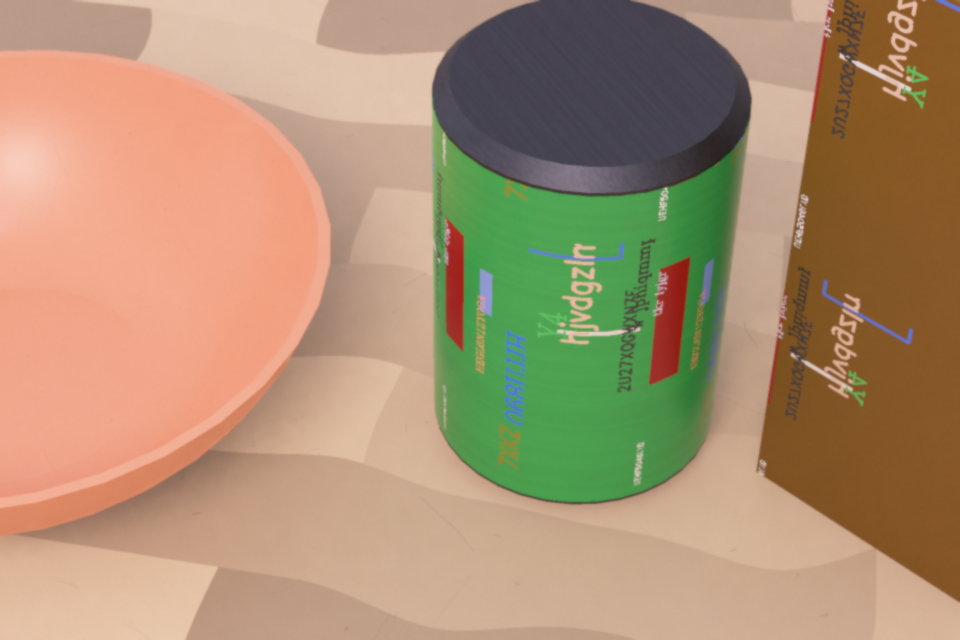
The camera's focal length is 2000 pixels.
[request] Give the depth of the can located at (583, 244) relative to the camera. Use a full sentence.
[reply] The photo places the can located at (583, 244) at a depth of 0.447 m.
[request] is the surface at (717, 197) further away than 0.2 m from cam
[reply] yes
[request] Using depth, how far is the surface at (277, 209) from the can located at (583, 244)? Use a full sentence.
[reply] The distance of the surface at (277, 209) from the can located at (583, 244) is about 0.121 m.
[request] Estimate how far from the lens the surface at (277, 209) is. Use a full sentence.
[reply] Looking through the camera, the surface at (277, 209) is about 0.539 m away.
[request] What distance separates the surface at (921, 322) from the camera? Use a full sentence.
[reply] In this image, the depth of the surface at (921, 322) is roughly 0.449 m.
[request] What's the z-distance of the surface at (655, 364) from the camera? Use a full sentence.
[reply] The photo places the surface at (655, 364) at a depth of 0.478 m.
